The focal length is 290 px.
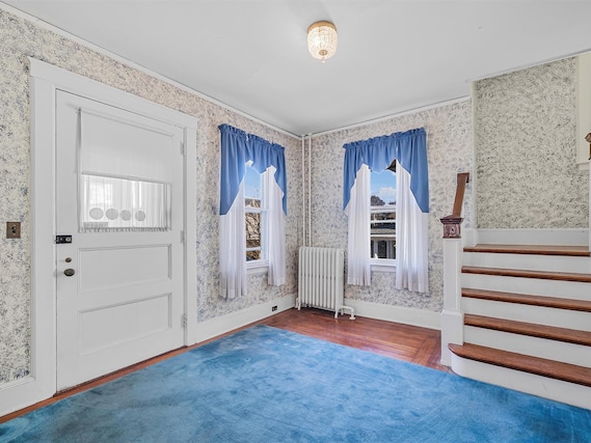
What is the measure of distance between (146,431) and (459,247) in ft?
8.63

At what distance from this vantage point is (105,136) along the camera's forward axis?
8.02ft

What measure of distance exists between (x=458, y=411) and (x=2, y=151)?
3.36 meters

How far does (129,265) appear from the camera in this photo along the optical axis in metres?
2.59

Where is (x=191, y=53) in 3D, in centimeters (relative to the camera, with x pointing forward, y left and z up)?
(246, 85, 138)

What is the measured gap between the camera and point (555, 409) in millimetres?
1824

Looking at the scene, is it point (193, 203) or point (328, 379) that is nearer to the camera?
point (328, 379)

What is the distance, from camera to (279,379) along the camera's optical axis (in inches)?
90.7

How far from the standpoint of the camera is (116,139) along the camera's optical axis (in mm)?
2514

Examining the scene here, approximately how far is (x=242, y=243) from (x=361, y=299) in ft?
5.85

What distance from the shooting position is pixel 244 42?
2294 millimetres

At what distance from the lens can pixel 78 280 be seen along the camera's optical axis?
2297 millimetres

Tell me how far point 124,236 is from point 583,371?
353cm

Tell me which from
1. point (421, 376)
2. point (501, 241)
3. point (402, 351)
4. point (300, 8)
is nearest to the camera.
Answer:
point (300, 8)

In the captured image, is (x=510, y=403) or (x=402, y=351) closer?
(x=510, y=403)

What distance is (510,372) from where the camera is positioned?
207 cm

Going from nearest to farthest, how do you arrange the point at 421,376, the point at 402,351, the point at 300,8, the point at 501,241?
1. the point at 300,8
2. the point at 421,376
3. the point at 402,351
4. the point at 501,241

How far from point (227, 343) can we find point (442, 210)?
2.79 metres

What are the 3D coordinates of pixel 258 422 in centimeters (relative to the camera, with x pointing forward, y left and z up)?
(180, 22, -122)

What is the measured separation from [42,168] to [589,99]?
5012 mm

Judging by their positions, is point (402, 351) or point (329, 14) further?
point (402, 351)

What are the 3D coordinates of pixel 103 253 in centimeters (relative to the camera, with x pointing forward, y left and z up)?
(244, 154, -26)

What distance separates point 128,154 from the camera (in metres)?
2.58
